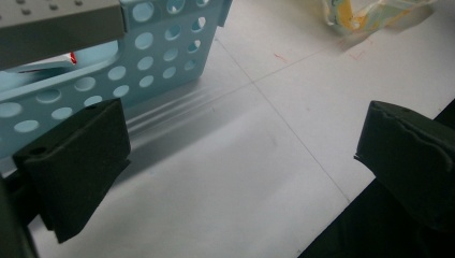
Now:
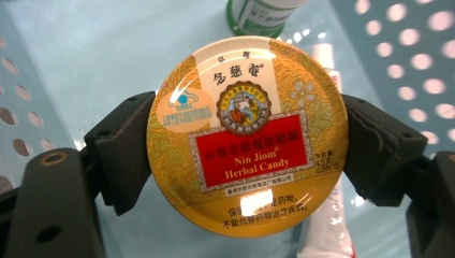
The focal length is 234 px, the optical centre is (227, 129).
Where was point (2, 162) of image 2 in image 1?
out of view
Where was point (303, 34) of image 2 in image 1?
out of view
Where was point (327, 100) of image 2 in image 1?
out of view
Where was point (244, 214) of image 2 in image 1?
out of view
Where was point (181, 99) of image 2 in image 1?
out of view
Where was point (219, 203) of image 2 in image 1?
out of view
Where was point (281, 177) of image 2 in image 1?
out of view
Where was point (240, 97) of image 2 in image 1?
out of view
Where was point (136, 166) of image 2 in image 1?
on the gripper
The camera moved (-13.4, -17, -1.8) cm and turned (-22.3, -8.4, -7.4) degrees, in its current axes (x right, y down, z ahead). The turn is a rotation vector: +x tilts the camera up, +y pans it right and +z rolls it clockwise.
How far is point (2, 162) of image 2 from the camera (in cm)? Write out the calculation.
Same point in image 1: out of view, so can't triangulate
Estimated depth: about 9.2 cm
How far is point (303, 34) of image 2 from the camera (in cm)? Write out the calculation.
Same point in image 1: out of view, so can't triangulate
Estimated depth: about 15.7 cm
